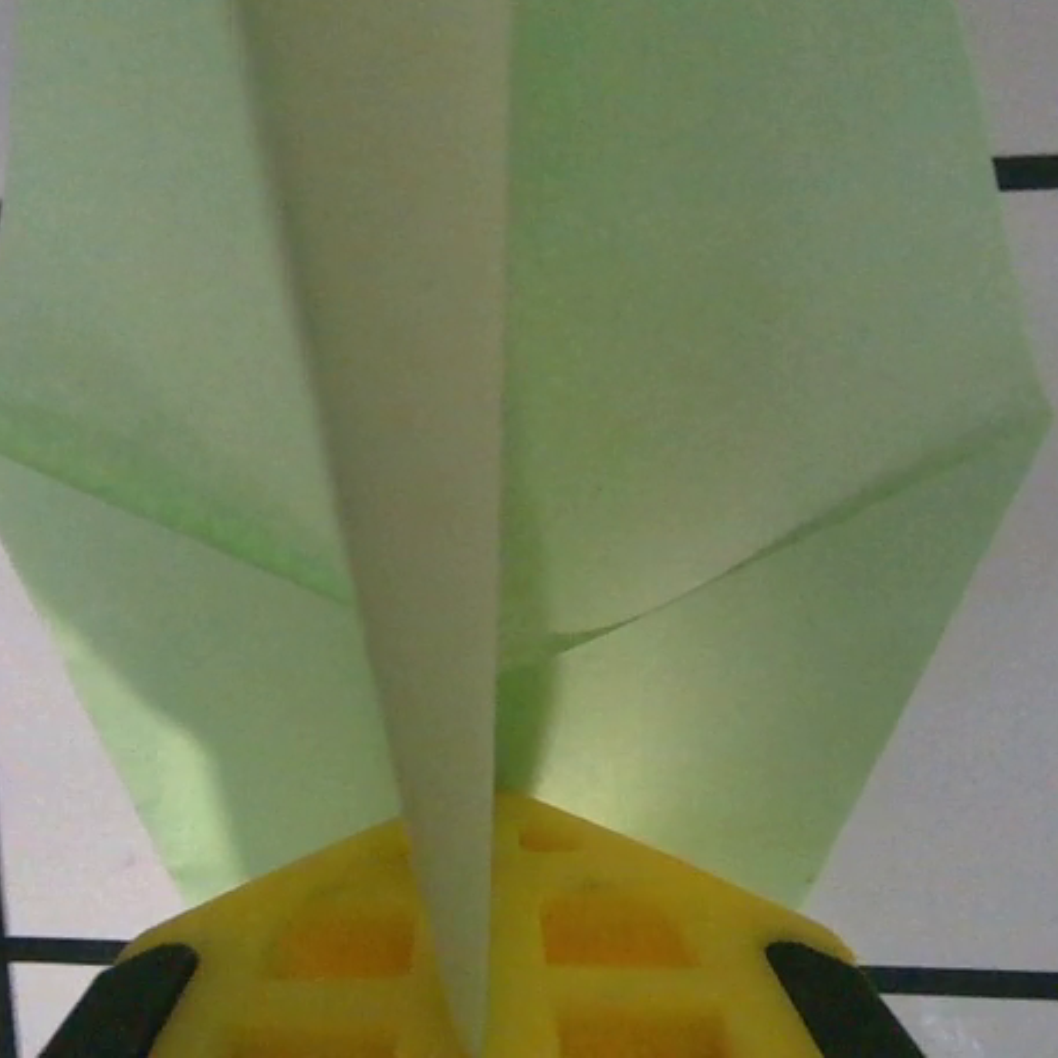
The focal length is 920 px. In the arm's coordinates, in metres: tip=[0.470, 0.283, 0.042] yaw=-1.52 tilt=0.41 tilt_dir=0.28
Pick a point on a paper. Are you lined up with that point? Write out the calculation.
Paper: pixel (610, 559)
Spot straight below the gripper: (489, 770)
Gap right in the picture ≈ 0.015 m
Gap up in the picture ≈ 0.027 m
Picture right, in the arm's axes = (cos(yaw), sin(yaw)) = (cos(-1.52), sin(-1.52)) = (0.051, -0.999)
Picture up, in the arm's axes = (-sin(yaw), cos(yaw)) = (0.999, 0.051)
Move = gap right × picture right + gap up × picture up = 0.015 × (0.051, -0.999) + 0.027 × (0.999, 0.051) = (0.028, -0.014) m
New position = tip + move = (0.470, 0.283) + (0.028, -0.014) = (0.498, 0.269) m
Distance to move = √(0.028² + (-0.014)²) = 0.031 m
Lined up (within 0.02 m)? 0.031 ≥ 0.02, so no
